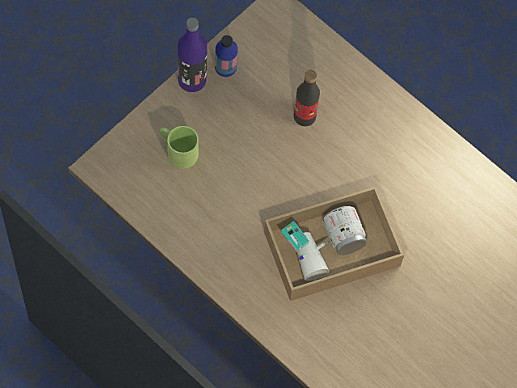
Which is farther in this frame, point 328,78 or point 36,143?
point 36,143

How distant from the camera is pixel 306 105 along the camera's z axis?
4294 millimetres

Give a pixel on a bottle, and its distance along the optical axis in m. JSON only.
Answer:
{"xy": [192, 58], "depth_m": 4.264}

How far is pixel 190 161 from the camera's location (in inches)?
169.67

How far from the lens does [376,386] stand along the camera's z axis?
411.6 cm

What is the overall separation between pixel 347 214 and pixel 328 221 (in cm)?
5.3

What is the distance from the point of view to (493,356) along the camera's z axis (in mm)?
4161

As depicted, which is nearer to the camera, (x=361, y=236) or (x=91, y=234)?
(x=361, y=236)

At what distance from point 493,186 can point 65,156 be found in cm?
146.5

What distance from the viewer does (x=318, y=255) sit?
4.189m

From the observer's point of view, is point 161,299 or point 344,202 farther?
point 161,299

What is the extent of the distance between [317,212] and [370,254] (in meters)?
0.172

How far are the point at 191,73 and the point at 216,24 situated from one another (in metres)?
1.071

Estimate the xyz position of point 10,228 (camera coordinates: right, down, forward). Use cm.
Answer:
(-63.4, 8.8, 426.5)

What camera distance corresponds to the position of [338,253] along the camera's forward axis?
4.219 metres

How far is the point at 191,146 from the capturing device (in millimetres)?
4362

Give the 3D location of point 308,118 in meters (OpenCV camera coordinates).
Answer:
(0.130, -0.198, 4.362)

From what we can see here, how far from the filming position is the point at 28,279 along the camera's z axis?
454.0cm

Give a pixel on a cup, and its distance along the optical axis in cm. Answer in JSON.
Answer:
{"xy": [312, 260], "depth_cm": 417.6}
